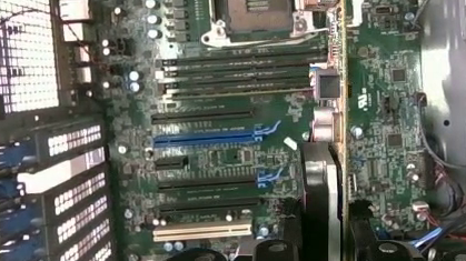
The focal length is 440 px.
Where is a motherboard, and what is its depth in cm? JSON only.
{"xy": [220, 74], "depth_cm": 38.7}
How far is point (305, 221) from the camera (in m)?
0.138
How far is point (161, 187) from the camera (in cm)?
38.9
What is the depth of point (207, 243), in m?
0.391
